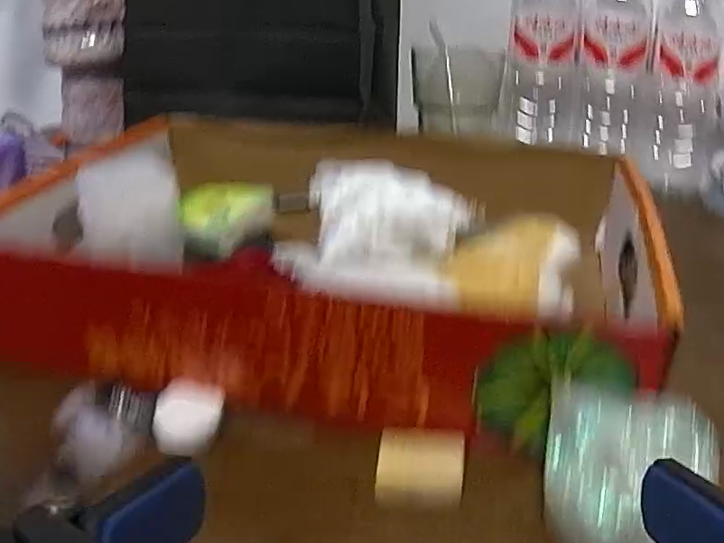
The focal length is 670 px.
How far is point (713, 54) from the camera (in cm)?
50.9
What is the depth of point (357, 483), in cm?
25.0
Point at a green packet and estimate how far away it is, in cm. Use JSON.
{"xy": [229, 206], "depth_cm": 38.5}
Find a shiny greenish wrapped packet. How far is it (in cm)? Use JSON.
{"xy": [622, 467], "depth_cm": 19.7}
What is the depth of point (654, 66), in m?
0.533
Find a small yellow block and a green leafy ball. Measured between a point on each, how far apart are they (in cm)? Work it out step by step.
Small yellow block: pixel (421, 467), depth ~ 24.2 cm
Green leafy ball: pixel (550, 377), depth ~ 23.5 cm
Offset across the image ~ 5.7 cm
Depth offset = 24.2 - 23.5 = 0.7 cm
Total distance = sqrt(offset across the image**2 + depth offset**2) = sqrt(5.7**2 + 0.7**2) = 5.7 cm
